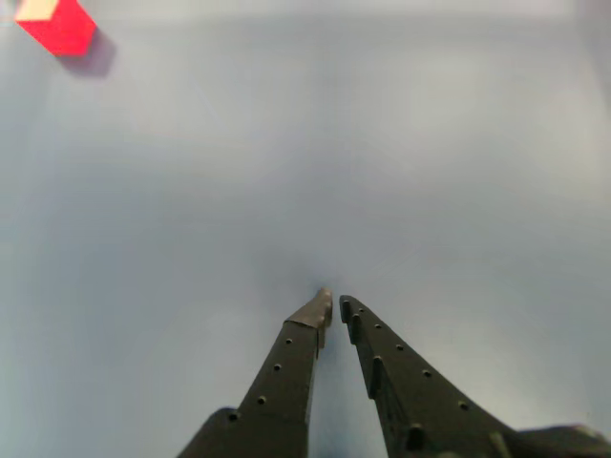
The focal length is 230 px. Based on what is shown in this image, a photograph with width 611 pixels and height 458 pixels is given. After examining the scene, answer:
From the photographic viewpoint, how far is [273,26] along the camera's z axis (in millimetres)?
167

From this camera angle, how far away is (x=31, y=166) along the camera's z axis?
0.16m

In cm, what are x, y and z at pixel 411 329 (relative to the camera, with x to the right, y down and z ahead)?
(6.4, 5.7, 13.3)

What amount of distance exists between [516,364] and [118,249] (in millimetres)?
243

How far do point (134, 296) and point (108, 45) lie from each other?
185mm

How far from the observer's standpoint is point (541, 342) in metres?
0.13

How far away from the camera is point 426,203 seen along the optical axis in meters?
0.14

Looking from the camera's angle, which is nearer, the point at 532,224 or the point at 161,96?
the point at 532,224

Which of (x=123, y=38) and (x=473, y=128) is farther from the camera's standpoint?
(x=123, y=38)

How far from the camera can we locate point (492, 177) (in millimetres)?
144

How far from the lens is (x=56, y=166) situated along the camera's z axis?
15.8 cm

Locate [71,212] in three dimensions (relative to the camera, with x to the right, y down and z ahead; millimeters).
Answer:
(-149, -11, 153)

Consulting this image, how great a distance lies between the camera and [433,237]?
14.0 cm

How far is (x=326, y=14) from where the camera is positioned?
6.55 inches

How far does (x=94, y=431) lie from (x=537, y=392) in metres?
0.25

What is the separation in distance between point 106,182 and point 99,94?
6.7 centimetres

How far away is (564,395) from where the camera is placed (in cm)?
12.4

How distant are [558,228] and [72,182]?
1.013ft

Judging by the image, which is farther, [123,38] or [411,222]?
[123,38]

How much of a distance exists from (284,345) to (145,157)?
0.15 meters

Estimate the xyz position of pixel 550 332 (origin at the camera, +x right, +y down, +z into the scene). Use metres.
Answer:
(0.142, 0.058, 0.130)
